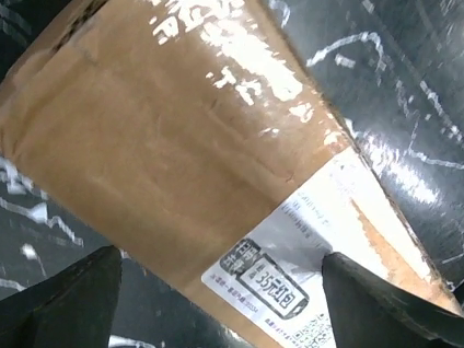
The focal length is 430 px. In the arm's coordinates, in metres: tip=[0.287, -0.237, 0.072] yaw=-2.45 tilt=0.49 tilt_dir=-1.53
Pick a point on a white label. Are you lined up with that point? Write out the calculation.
White label: pixel (267, 277)
Where the gripper would land: (223, 260)
Gap right in the image ~ 0.012 m
Gap up in the image ~ -0.001 m
Image right, in the arm's axes = (cos(yaw), sin(yaw)) = (cos(-2.45), sin(-2.45)) = (-0.770, -0.638)
Image up, in the arm's axes = (-sin(yaw), cos(yaw)) = (0.638, -0.770)
Move = gap right * image right + gap up * image up = 0.012 * (-0.770, -0.638) + (-0.001) * (0.638, -0.770) = (-0.010, -0.007) m
Target = tip + move = (0.287, -0.237) + (-0.010, -0.007) = (0.277, -0.244) m
Distance to move = sqrt((-0.010)**2 + (-0.007)**2) = 0.012 m
Lined up (within 0.02 m)? 0.012 < 0.02, so yes
